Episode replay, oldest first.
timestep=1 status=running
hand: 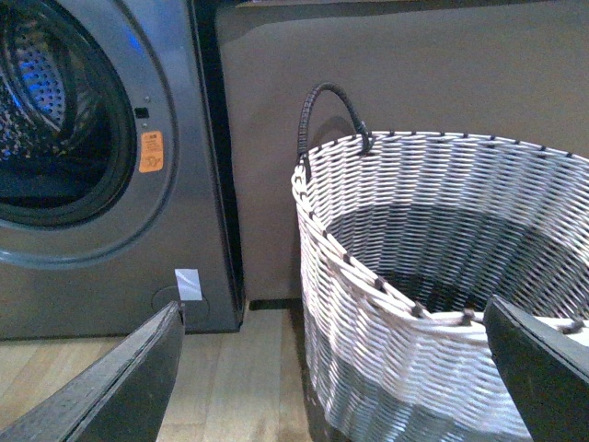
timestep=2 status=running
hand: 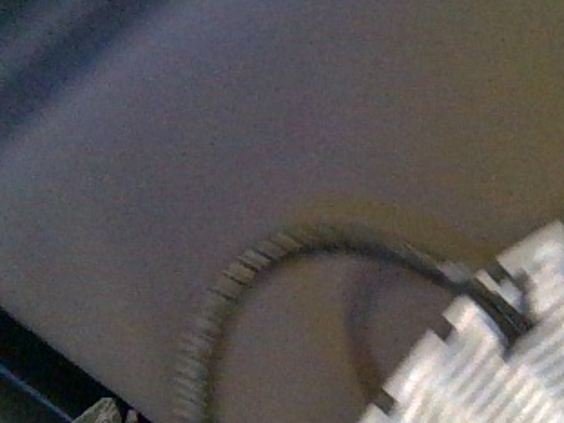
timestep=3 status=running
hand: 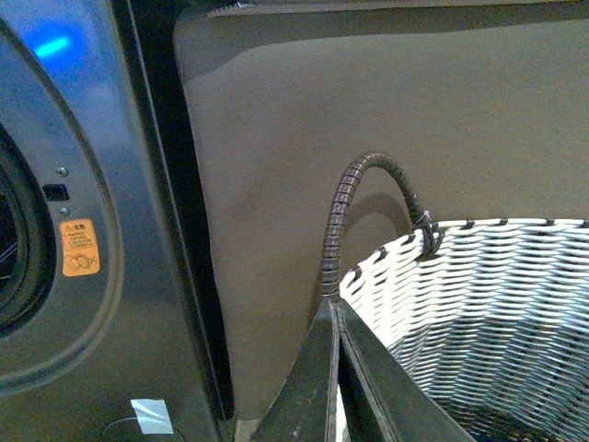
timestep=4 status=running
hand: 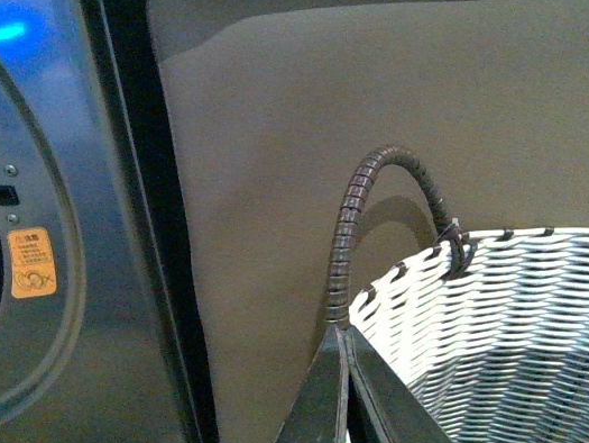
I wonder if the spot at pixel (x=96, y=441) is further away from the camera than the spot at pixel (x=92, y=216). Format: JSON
{"estimate": true}
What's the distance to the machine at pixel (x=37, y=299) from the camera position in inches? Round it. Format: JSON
{"estimate_in": 13}
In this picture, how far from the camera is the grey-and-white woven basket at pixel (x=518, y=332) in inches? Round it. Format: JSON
{"estimate_in": 14}
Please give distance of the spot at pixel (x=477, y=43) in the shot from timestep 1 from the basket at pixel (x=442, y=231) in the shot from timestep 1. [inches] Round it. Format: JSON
{"estimate_in": 11}
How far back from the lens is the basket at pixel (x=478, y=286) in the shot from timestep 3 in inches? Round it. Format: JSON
{"estimate_in": 14}
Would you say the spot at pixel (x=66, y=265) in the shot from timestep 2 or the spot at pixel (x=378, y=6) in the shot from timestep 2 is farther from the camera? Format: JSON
{"estimate": "spot at pixel (x=66, y=265) in the shot from timestep 2"}
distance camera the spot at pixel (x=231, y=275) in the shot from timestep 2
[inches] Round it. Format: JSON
{"estimate_in": 9}
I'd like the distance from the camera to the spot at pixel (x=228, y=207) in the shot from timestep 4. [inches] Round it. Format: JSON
{"estimate_in": 13}
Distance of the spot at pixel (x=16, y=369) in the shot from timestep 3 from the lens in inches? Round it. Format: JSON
{"estimate_in": 16}
